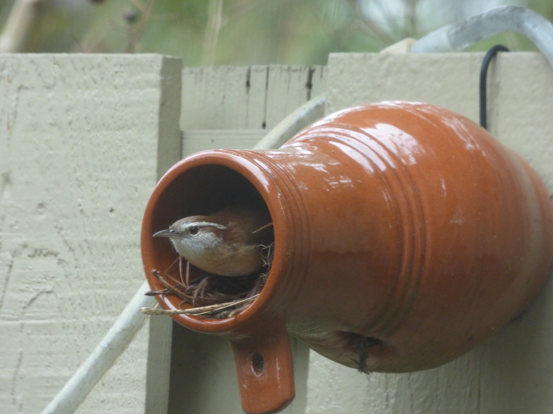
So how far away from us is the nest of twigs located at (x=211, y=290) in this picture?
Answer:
56.0 cm
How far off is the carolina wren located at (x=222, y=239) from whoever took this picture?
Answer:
54.9 cm
